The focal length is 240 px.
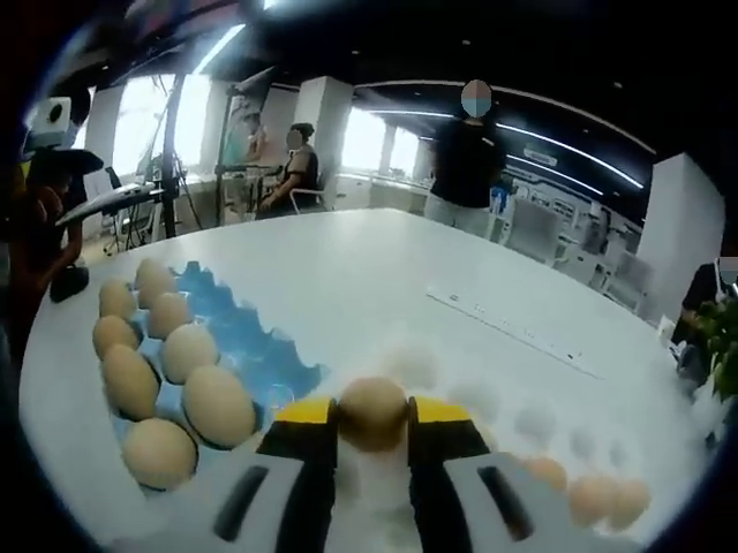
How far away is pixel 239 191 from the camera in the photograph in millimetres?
1747

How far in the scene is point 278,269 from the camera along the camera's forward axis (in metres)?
0.328

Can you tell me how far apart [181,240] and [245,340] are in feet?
1.227

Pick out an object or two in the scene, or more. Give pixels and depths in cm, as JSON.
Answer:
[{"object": "egg tray", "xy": [225, 351], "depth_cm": 13.8}, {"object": "white tray", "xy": [525, 426], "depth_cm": 12.0}]

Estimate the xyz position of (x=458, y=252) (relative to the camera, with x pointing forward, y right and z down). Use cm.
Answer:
(57.0, 21.2, -7.8)

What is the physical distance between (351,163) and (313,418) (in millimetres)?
5610

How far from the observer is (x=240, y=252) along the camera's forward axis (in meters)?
0.358

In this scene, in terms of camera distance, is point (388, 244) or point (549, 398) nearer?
point (549, 398)

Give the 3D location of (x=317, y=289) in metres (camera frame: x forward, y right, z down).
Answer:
(0.297, -0.068, 0.007)

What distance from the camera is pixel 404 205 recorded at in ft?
10.747

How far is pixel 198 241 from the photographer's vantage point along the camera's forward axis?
0.378m

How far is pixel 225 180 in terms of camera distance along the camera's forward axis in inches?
58.90

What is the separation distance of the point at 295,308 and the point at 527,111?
14.882ft

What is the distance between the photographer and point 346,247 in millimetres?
457

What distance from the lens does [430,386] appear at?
15.2cm

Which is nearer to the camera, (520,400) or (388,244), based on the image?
(520,400)

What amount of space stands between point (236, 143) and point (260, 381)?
1705mm

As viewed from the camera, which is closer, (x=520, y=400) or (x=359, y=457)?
(x=359, y=457)
